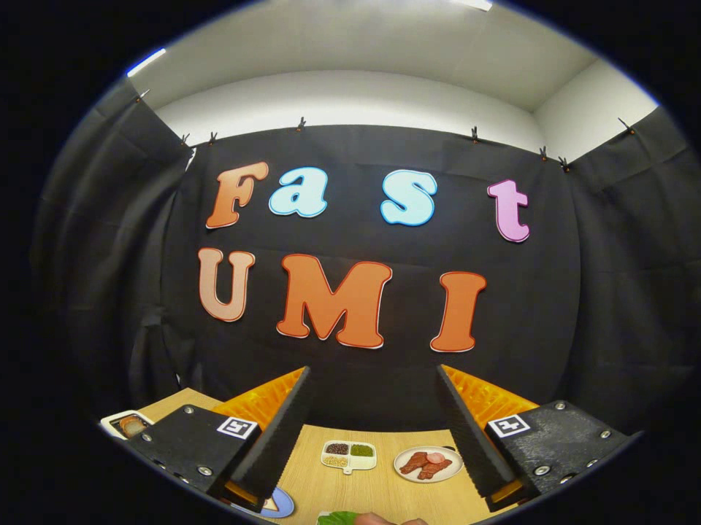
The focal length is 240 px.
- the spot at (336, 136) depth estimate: 84.7 centimeters
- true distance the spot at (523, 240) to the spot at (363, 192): 58.0 centimeters
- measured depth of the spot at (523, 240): 65.3 centimeters
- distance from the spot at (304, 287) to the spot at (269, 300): 14.4 centimeters
